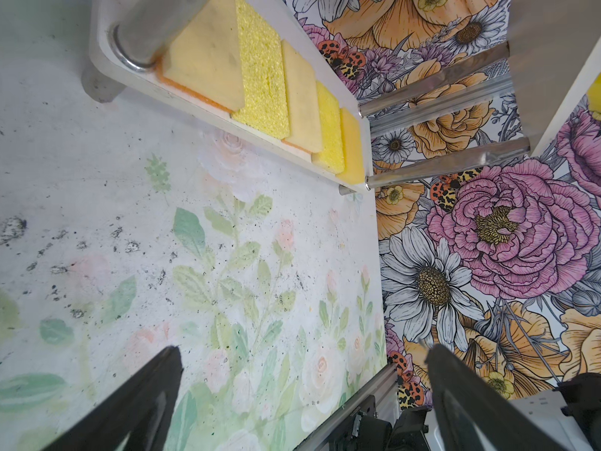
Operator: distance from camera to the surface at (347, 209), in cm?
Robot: The depth is 60.3cm.
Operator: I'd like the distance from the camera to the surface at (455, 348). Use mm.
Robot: That's 687mm.
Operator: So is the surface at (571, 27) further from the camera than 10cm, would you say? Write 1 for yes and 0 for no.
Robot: 1
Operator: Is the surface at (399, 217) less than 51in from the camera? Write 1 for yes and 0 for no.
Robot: 1
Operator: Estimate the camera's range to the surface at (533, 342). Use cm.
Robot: Roughly 59.9cm from the viewpoint.
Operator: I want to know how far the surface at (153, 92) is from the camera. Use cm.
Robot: It's 19.2cm away.
